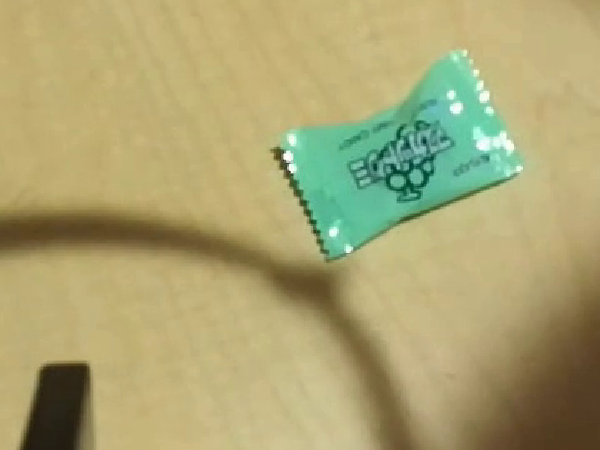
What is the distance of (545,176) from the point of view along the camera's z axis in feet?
0.950

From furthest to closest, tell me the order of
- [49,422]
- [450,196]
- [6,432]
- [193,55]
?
[193,55] → [450,196] → [6,432] → [49,422]

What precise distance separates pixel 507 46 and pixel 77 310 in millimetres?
141

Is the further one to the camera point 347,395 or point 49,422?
point 347,395

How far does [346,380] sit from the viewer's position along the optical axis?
0.266 meters

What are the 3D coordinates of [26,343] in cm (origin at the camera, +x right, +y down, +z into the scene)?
(-7.2, 3.1, 26.9)

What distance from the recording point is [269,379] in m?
0.266

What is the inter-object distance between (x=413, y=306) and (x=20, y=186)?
11.2 cm

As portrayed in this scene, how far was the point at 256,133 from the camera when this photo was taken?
0.295 metres

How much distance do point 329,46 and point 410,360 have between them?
9.5 cm

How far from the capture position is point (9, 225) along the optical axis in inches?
11.12

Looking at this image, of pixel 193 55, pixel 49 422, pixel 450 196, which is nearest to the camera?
pixel 49 422

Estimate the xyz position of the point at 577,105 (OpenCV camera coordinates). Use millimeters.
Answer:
(75, -32, 298)

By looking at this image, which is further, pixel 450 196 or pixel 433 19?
pixel 433 19

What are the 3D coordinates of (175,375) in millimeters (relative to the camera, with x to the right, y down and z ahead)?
(-32, 39, 266)

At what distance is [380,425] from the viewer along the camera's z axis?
0.859ft

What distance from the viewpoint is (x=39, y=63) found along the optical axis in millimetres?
303

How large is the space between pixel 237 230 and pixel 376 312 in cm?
4.3

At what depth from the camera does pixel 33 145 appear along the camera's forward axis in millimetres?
293

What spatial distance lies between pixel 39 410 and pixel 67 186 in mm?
162

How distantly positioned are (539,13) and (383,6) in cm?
4.3

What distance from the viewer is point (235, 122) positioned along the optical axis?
0.972 feet

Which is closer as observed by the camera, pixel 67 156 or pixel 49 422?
pixel 49 422
